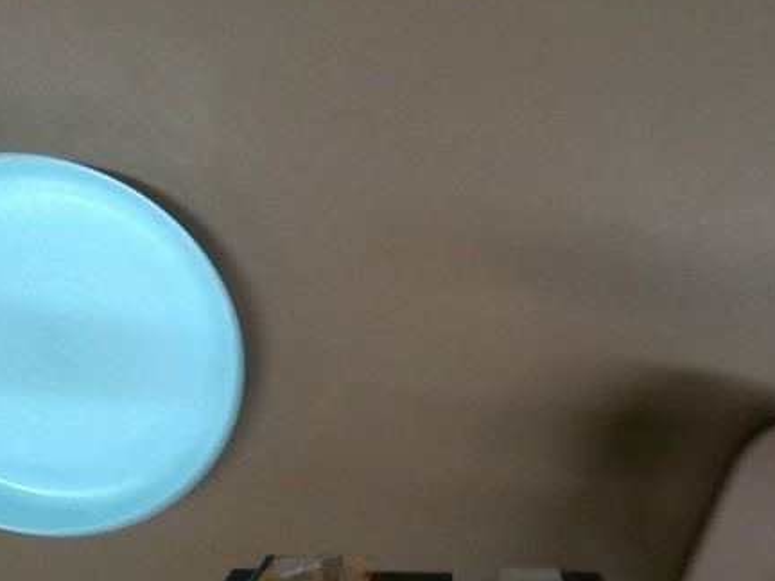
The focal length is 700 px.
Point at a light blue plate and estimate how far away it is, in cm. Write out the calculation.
Pixel: (63, 357)
Edge pixels: (60, 162), (60, 535)
Apparent size = 535 - 162 = 373 px
Real size ≈ 18.5 cm
Depth = focal length × real size / apparent size = 700 × 18.5 / 373 = 34.7 cm
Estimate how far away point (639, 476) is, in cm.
40.2
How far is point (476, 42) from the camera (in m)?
0.335
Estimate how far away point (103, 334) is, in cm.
34.0
